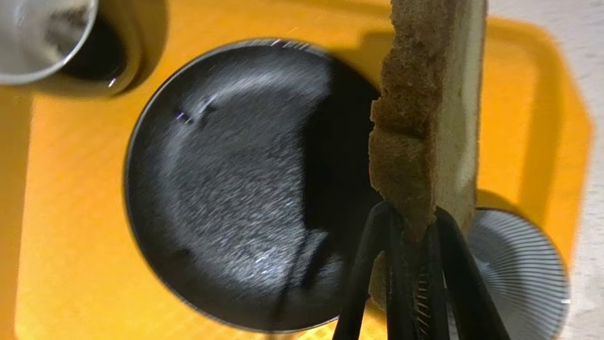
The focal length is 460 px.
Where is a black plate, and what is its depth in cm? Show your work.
Position in the image: (235, 187)
Edges: (201, 312), (300, 42)
Apparent size = sqrt((300 - 201)^2 + (312 - 42)^2) = 288 px
Physical size ≈ 20.0 cm
Depth = focal length * physical size / apparent size = 460 * 20.0 / 288 = 31.9 cm
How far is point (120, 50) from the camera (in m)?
0.27
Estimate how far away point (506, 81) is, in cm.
35.1
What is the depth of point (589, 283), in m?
0.37
